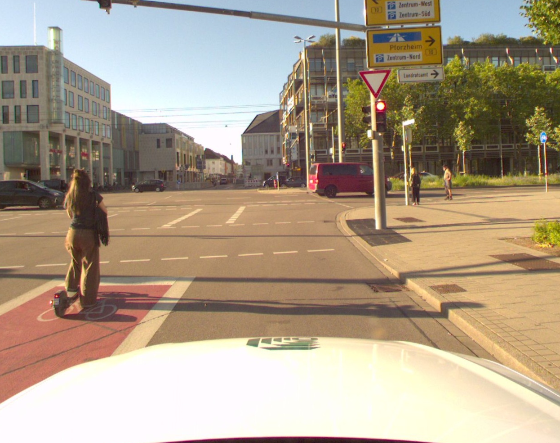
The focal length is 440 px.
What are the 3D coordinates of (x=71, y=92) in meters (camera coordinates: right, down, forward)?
(-33.83, -20.56, 68.62)

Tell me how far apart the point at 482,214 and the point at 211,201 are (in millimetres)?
14682

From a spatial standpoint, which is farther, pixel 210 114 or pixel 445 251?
pixel 210 114

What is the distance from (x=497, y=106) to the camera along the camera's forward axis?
186 ft

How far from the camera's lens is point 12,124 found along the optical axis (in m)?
59.9

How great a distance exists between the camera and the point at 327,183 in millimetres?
24266

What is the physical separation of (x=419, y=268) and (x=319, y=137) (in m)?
60.9

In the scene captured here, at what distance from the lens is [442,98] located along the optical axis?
193 feet

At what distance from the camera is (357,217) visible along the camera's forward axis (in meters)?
14.3

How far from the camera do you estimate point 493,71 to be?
53412mm

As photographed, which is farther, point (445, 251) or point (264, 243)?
point (264, 243)

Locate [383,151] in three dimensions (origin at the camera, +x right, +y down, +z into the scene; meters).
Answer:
(15.86, -10.57, 66.13)

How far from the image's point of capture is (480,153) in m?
67.4

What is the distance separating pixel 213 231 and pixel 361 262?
17.2 feet

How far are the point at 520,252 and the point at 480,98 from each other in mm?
55386

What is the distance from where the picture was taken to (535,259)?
264 inches

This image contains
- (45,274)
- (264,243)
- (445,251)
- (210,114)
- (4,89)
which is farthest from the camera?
(4,89)

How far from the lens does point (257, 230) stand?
1151cm

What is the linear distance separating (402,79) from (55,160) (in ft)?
235

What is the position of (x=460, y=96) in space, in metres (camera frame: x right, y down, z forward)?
(26.11, -17.91, 61.53)

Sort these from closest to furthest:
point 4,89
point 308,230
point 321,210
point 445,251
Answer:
point 445,251 → point 308,230 → point 321,210 → point 4,89

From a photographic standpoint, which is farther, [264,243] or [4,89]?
[4,89]

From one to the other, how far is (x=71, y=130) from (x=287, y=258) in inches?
2793
